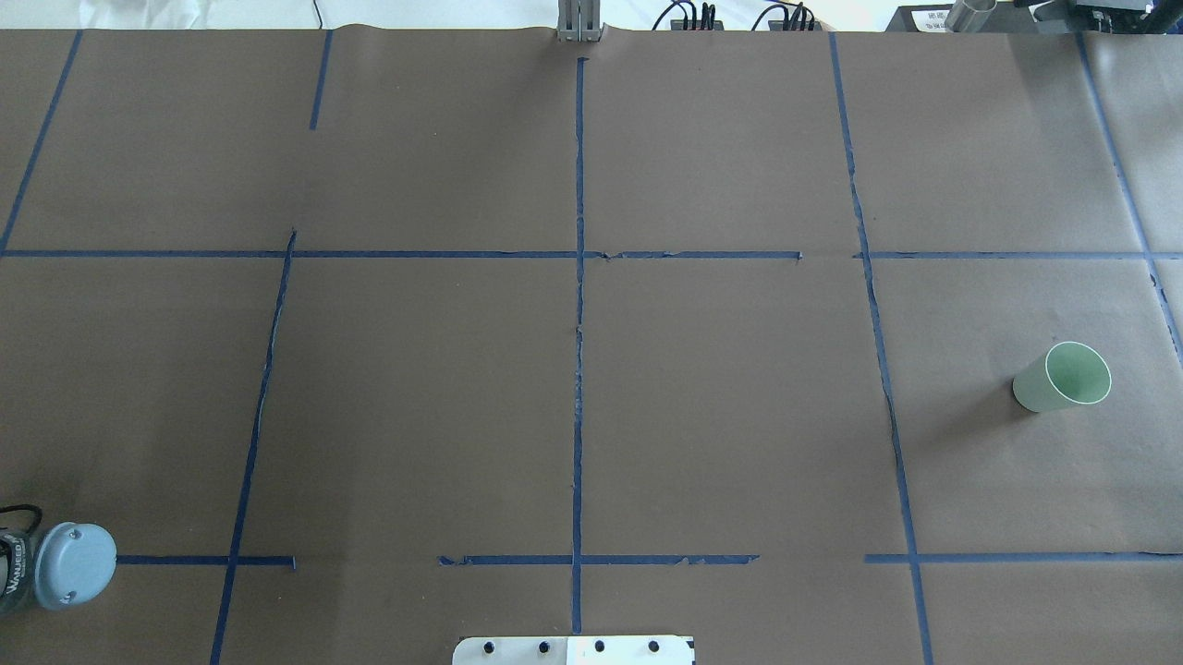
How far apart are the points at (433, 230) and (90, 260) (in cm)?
47.2
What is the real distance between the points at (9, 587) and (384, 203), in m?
0.585
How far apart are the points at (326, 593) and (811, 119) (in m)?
0.923
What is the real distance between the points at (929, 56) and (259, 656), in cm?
124.0
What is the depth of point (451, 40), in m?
1.028
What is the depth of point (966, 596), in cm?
74.5
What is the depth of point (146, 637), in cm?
71.8
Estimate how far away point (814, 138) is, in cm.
97.2
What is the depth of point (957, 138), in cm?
97.4
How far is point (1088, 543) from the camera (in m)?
0.768
